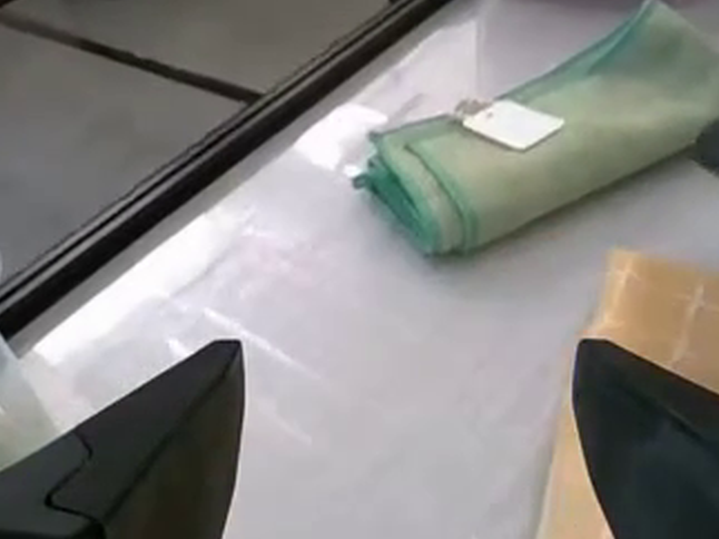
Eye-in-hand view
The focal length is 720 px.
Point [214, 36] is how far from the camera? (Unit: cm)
Around 298.9 cm.
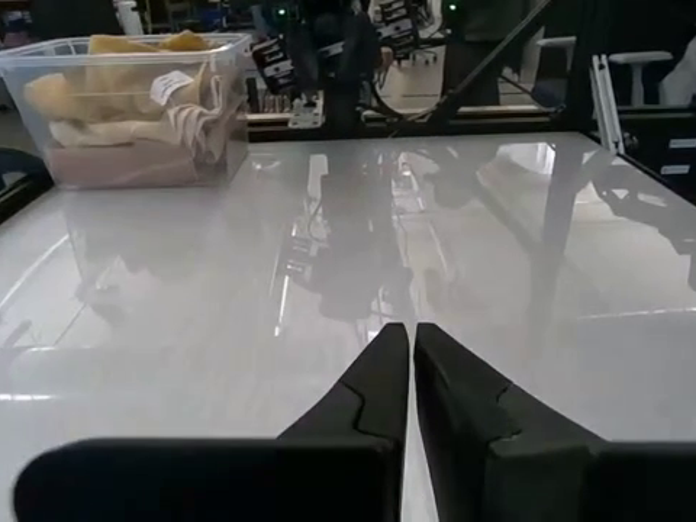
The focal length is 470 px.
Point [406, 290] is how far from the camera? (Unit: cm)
Around 37.0 cm.
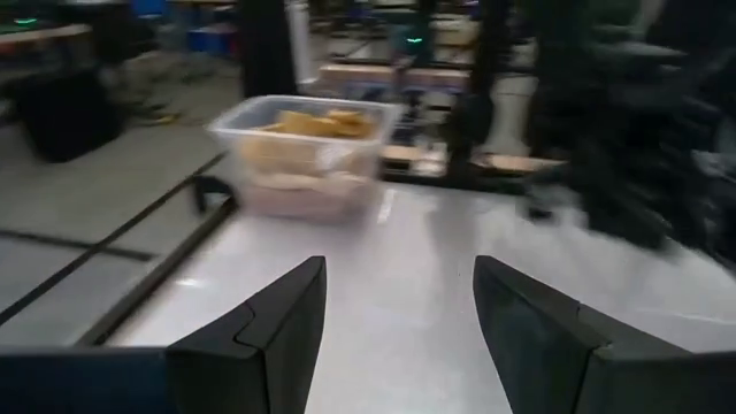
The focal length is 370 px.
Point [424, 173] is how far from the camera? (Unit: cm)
Around 72.4 cm.
